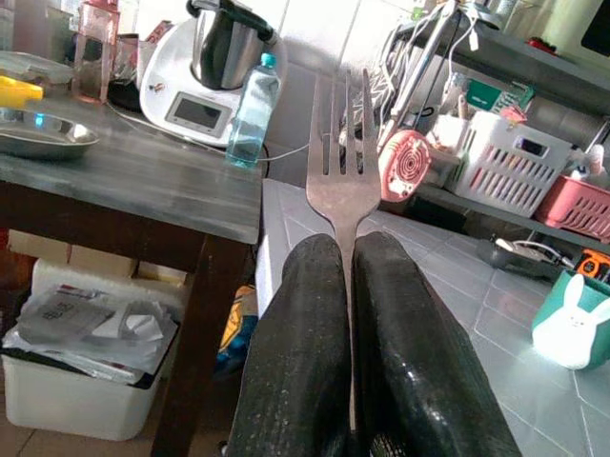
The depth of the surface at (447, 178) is 91.2cm.
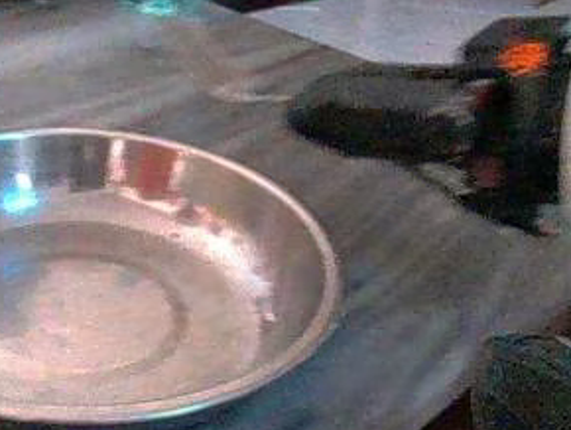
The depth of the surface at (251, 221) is 29.4cm.
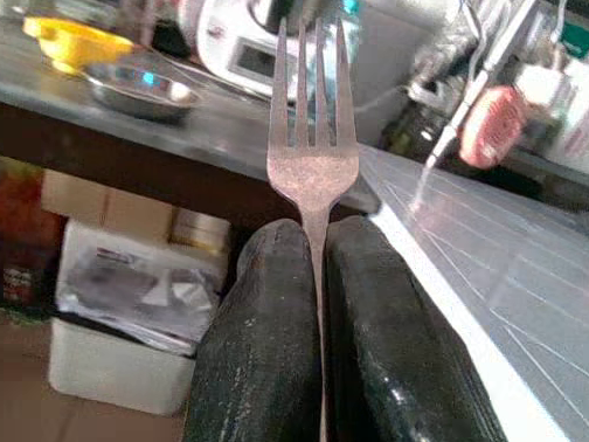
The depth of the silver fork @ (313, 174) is 11.9cm.
